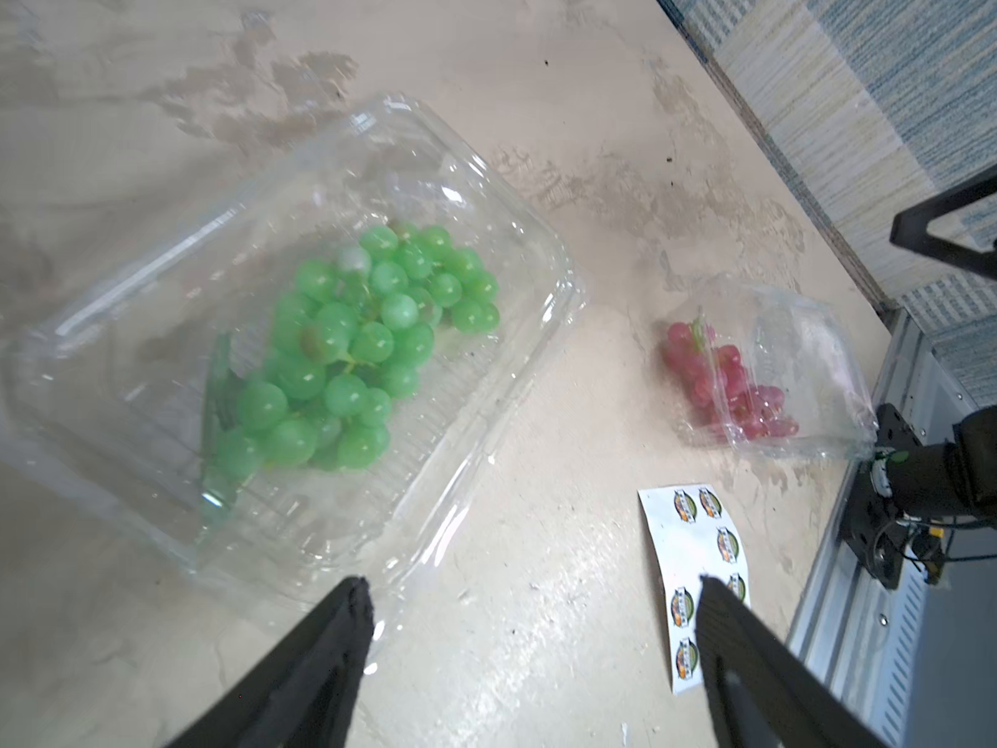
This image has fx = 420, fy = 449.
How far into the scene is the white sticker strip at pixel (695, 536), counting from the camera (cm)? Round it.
30

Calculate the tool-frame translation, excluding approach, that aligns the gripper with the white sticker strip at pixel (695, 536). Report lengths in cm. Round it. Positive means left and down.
-11, 15

